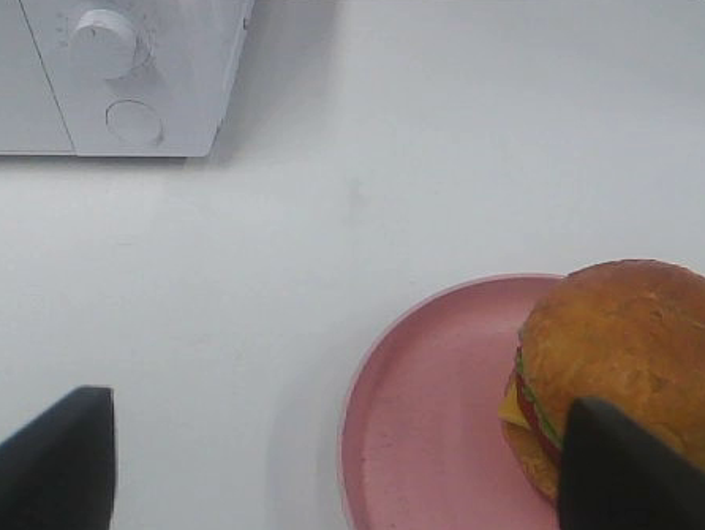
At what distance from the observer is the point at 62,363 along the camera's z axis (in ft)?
1.43

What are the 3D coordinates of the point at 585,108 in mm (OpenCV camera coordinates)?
(168, -113, 568)

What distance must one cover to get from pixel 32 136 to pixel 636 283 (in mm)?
394

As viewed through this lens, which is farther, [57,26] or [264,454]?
[57,26]

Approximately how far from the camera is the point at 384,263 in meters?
0.47

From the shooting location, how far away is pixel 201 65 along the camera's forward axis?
1.600ft

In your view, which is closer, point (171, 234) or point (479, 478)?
point (479, 478)

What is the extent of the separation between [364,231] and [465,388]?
130 mm

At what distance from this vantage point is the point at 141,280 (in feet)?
1.55

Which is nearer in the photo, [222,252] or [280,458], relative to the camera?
[280,458]

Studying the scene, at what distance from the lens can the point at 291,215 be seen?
50.5 cm

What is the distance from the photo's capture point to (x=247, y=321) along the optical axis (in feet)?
1.47

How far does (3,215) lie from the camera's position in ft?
1.69

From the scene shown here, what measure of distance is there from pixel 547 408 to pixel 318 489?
0.12m

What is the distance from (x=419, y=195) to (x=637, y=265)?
20.2 centimetres

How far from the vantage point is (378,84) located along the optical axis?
0.60m

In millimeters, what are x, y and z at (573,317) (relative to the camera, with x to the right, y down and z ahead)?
(89, 21, 320)

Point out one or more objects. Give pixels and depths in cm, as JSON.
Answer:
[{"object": "plate", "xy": [418, 477], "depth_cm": 37.7}, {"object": "burger", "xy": [645, 364], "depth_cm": 29.8}]
